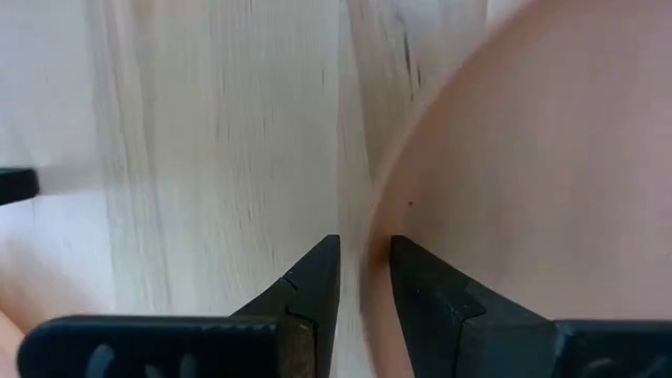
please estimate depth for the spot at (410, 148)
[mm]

about 106 millimeters

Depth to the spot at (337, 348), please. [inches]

about 4.8 inches

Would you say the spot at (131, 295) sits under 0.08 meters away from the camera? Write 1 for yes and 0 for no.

0

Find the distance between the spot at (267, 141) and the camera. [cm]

about 11.2 centimeters

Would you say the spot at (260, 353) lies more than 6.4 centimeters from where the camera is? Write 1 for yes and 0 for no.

0

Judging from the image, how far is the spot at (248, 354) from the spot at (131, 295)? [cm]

about 11.8 centimeters

